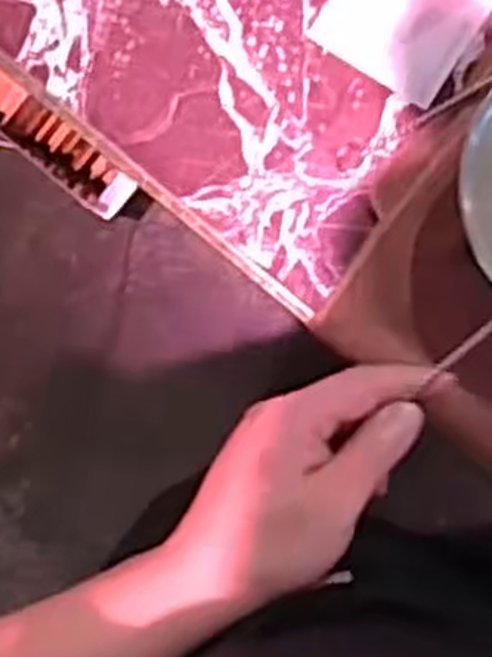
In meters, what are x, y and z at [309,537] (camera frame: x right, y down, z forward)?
(0.028, 0.088, 0.479)

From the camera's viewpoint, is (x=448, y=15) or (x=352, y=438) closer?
(x=352, y=438)

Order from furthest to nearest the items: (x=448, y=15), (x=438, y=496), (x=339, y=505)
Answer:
1. (x=438, y=496)
2. (x=448, y=15)
3. (x=339, y=505)

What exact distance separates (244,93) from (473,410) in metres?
0.213

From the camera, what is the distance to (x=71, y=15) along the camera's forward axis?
2.024ft

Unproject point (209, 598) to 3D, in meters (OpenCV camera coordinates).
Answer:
(-0.014, 0.107, 0.458)

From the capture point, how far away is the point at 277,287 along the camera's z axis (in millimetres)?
607

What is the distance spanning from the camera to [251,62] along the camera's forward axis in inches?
23.74

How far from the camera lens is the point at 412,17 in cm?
58.7

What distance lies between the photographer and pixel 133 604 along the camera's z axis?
46.1 cm

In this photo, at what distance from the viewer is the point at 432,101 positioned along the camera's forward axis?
587 mm

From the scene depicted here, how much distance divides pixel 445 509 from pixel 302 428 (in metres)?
0.988

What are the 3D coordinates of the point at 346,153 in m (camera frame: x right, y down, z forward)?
(0.055, -0.096, 0.595)

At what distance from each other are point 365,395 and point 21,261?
0.991 metres

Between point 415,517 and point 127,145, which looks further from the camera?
point 415,517

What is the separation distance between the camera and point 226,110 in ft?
1.981

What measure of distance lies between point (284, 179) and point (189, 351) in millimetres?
823

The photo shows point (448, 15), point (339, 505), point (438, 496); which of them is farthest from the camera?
point (438, 496)

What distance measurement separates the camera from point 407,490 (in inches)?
56.09

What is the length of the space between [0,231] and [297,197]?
0.899 meters

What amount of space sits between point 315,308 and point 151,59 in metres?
0.169

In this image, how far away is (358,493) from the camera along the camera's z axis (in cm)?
49.1

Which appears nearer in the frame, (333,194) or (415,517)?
(333,194)
